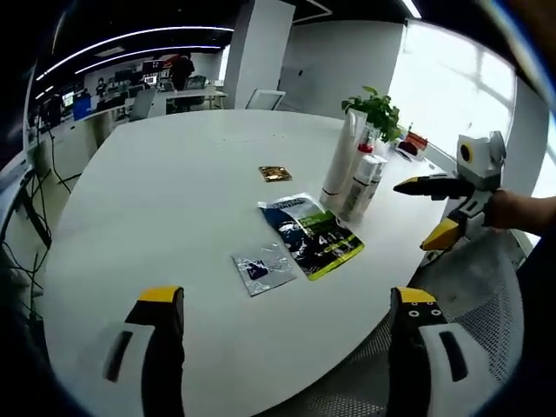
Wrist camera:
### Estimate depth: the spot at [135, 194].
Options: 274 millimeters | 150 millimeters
274 millimeters

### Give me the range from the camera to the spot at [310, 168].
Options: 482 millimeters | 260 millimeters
482 millimeters

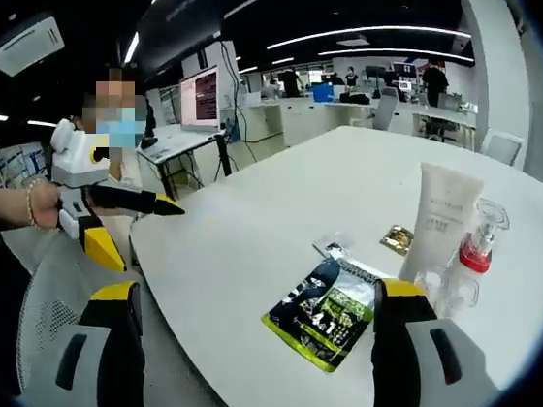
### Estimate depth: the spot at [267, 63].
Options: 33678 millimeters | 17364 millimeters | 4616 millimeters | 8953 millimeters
4616 millimeters

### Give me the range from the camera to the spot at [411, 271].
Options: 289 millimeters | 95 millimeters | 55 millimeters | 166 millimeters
166 millimeters

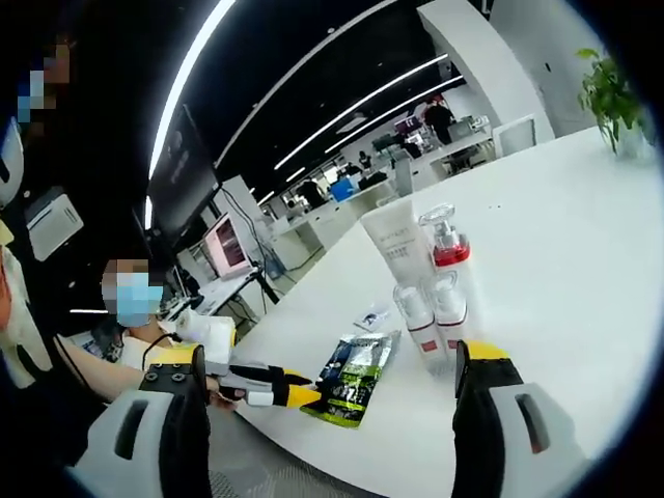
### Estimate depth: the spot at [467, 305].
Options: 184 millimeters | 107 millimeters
184 millimeters

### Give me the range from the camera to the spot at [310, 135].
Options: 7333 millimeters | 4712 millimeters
4712 millimeters

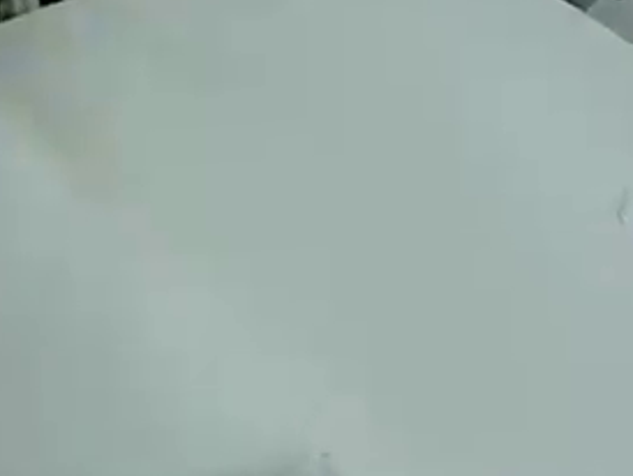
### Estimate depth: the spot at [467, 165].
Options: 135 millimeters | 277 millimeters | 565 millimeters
277 millimeters

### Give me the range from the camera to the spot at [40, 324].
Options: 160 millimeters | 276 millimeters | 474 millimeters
160 millimeters

